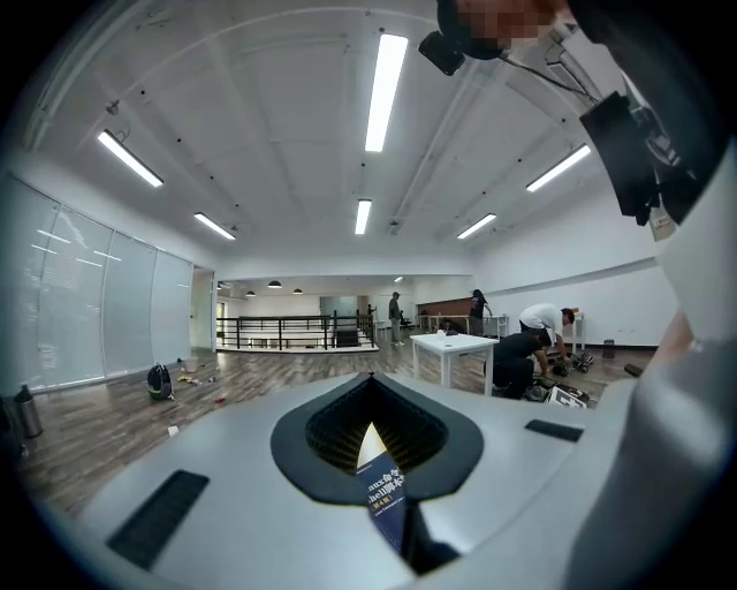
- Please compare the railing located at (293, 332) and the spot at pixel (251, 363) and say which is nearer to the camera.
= spot at pixel (251, 363)
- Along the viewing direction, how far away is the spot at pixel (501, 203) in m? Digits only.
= 3.32
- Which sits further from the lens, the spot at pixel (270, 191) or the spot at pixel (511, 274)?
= spot at pixel (511, 274)
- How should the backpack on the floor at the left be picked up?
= Lift it by its top handle or a shoulder strap, keeping it upright so nothing falls out.
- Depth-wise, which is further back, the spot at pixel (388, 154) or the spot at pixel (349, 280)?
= spot at pixel (349, 280)
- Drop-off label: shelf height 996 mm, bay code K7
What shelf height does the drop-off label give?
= The label gives a shelf height of 996 mm.
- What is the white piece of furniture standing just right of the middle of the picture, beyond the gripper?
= It is a white table.
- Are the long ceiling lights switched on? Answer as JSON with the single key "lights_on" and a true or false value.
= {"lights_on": true}
